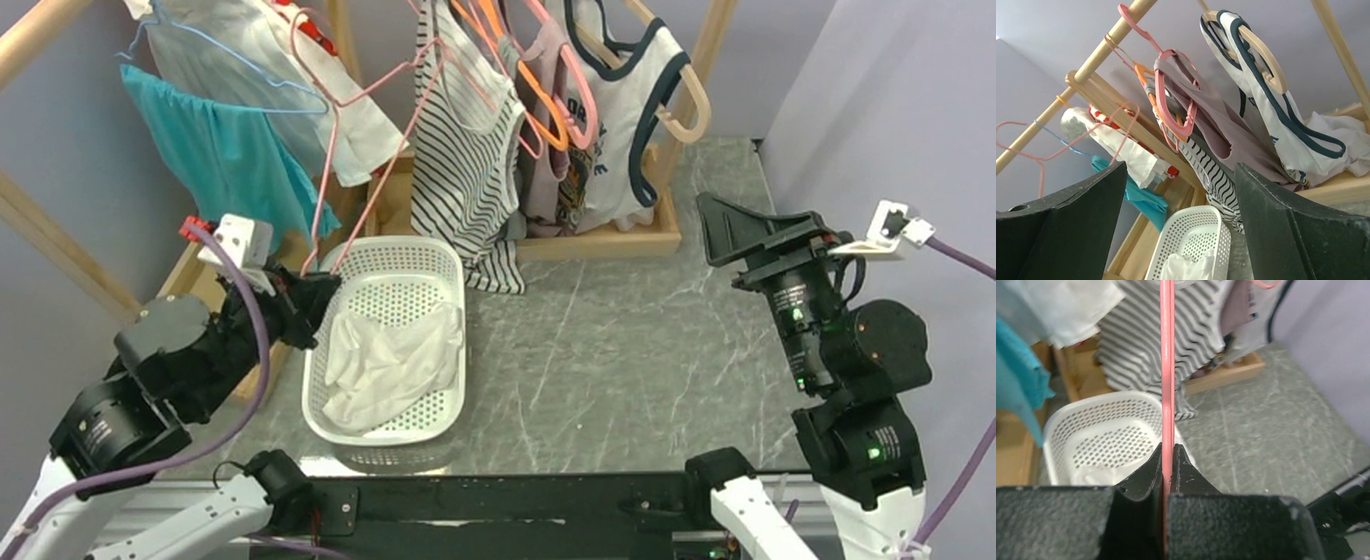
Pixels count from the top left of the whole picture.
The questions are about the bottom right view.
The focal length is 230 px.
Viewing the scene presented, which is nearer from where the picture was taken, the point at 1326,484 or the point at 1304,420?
the point at 1326,484

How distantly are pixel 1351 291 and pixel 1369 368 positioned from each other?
239 mm

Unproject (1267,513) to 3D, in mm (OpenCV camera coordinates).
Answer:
(12, 13, 31)

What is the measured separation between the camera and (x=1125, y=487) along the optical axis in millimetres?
77

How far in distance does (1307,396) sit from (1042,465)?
0.79m

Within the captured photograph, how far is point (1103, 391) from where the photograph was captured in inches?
22.83

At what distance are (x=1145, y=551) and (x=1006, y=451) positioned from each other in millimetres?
492

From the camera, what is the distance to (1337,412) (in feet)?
2.53

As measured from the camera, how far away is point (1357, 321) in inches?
27.04

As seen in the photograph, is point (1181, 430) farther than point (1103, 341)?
Yes

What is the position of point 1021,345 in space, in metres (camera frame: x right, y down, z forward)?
(-0.191, -0.091, 0.270)

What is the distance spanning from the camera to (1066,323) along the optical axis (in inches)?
11.17

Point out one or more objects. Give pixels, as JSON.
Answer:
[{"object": "hanger wire", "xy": [1166, 367]}]

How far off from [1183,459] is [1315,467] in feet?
2.11

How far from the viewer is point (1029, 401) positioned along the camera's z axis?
0.36 metres

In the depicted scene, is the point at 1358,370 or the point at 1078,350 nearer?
the point at 1078,350

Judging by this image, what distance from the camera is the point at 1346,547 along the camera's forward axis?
1.715 feet

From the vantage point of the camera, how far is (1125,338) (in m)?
0.49
